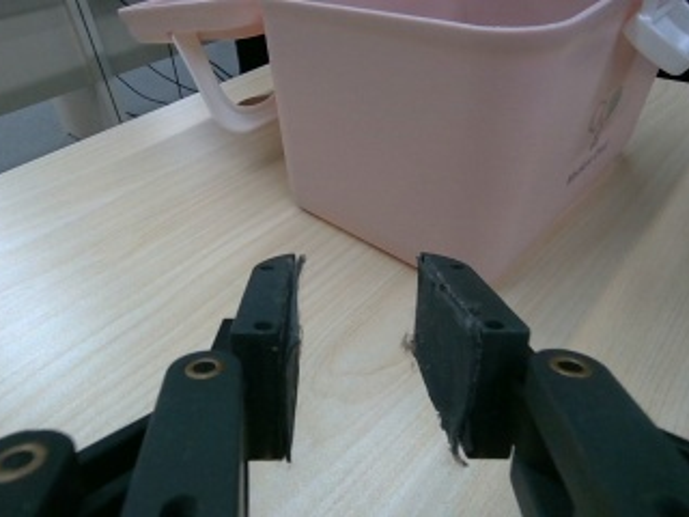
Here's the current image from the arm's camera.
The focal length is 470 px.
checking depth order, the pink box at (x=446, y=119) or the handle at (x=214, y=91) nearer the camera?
pink box
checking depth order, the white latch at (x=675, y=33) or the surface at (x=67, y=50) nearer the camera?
white latch at (x=675, y=33)
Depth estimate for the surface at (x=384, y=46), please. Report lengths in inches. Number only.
7.5
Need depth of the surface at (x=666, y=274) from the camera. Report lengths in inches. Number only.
9.8
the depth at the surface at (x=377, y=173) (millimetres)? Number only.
234
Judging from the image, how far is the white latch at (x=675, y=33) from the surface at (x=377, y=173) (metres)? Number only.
0.139
